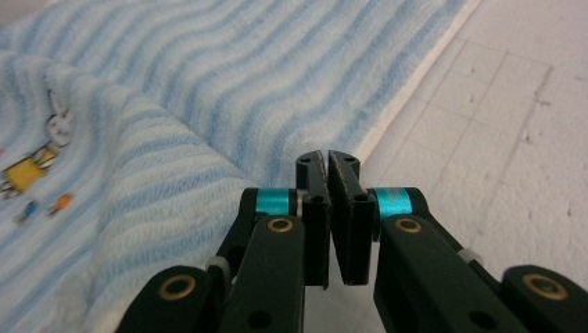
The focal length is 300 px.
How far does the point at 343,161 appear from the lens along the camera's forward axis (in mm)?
94

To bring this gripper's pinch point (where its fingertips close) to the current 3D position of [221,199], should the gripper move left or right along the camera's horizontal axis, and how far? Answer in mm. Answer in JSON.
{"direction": "left", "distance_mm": 33}

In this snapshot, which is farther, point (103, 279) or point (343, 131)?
point (343, 131)

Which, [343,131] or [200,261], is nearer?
[200,261]

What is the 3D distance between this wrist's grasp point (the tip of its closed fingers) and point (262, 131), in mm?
44

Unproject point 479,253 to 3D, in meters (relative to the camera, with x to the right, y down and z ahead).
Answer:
(0.066, 0.031, 0.107)

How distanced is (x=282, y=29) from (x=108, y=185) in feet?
0.422

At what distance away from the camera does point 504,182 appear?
0.386 feet

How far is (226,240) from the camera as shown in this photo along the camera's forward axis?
7.2 cm

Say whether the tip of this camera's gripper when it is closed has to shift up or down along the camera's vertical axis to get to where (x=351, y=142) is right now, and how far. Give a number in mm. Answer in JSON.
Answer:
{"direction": "up", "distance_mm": 19}

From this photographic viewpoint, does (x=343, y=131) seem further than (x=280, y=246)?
Yes

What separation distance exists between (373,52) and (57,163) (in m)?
0.174

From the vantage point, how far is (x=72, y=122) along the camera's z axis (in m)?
0.160

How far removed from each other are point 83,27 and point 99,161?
0.105m

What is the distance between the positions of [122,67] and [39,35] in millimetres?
71

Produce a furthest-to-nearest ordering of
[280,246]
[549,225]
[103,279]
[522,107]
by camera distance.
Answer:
[522,107] > [549,225] > [103,279] > [280,246]

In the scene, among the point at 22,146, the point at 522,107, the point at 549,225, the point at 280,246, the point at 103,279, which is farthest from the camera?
the point at 22,146

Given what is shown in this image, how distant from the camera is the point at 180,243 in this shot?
93 millimetres

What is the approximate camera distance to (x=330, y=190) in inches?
3.79

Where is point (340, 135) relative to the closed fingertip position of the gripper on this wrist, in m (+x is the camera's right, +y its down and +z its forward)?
(0.013, -0.023, 0.025)

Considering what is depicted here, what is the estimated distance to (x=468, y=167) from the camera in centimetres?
12.3

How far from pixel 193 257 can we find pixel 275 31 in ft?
0.461

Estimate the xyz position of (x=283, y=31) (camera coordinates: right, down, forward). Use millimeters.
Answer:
(-6, -81, 178)

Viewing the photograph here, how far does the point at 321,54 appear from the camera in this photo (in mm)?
165

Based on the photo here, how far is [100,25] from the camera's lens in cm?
19.1

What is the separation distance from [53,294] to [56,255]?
16mm

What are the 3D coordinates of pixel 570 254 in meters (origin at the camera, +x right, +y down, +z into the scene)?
(0.095, 0.030, 0.103)
